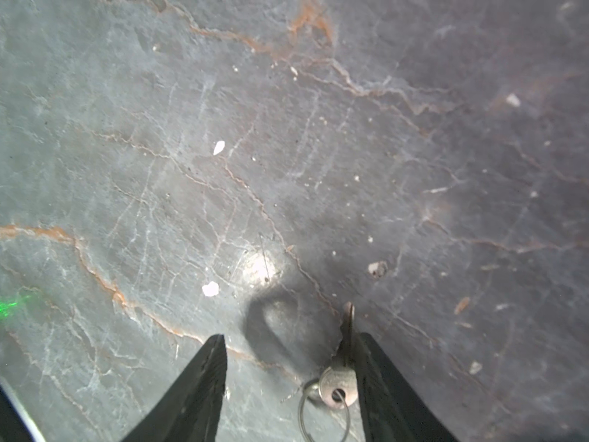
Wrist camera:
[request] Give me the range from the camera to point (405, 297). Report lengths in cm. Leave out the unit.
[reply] 9.5
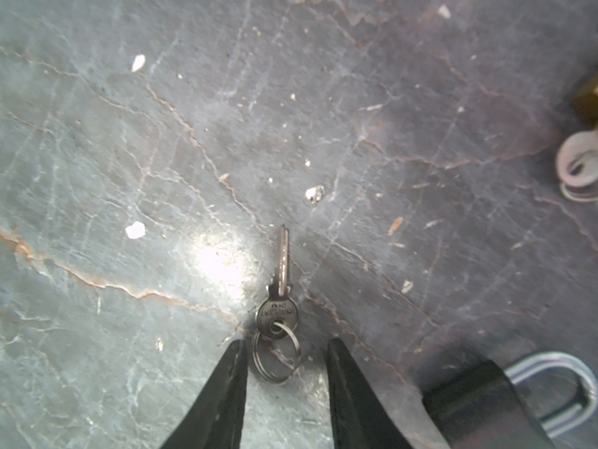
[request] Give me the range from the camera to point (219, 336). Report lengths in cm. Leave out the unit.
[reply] 10.3
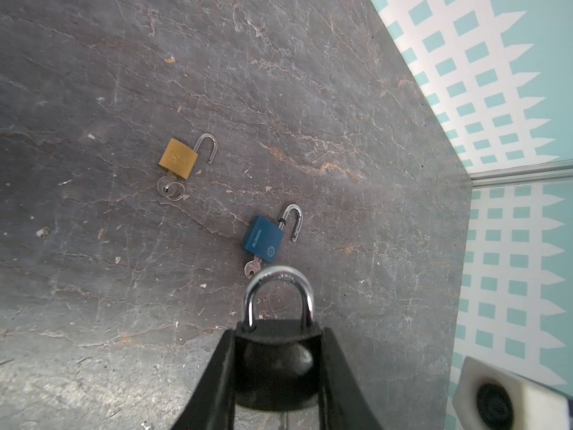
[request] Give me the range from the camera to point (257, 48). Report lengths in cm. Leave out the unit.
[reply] 25.8
